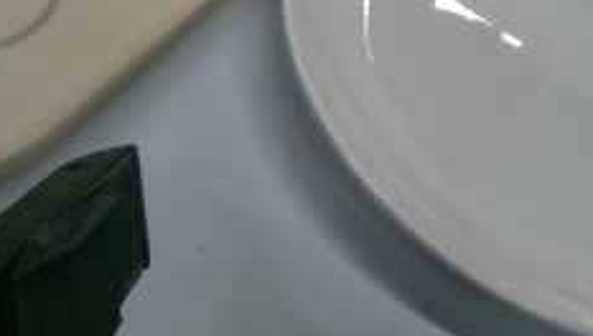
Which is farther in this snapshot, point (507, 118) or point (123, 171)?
point (507, 118)

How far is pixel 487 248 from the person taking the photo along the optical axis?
0.157m

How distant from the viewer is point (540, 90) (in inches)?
8.06

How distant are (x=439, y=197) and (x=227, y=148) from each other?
2.52 inches

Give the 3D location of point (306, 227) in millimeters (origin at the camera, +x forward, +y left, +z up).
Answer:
(153, -3, -16)

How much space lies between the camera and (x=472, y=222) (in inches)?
6.39

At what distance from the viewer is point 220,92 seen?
167mm

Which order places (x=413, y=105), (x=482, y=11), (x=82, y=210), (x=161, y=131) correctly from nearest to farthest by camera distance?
1. (x=82, y=210)
2. (x=161, y=131)
3. (x=413, y=105)
4. (x=482, y=11)

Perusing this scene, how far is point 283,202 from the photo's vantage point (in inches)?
6.09

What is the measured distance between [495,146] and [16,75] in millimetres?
146

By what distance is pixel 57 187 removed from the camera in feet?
0.253

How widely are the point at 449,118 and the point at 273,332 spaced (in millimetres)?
93

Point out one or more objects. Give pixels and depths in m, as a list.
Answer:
- white plate (517, 87): 0.202 m

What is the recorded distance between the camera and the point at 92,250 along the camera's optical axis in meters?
0.077

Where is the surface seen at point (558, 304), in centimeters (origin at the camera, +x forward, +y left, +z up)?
(14.4, -7.0, -3.6)

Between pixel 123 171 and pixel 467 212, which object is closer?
pixel 123 171

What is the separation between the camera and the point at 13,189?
0.138 meters

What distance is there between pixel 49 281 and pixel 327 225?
0.313ft
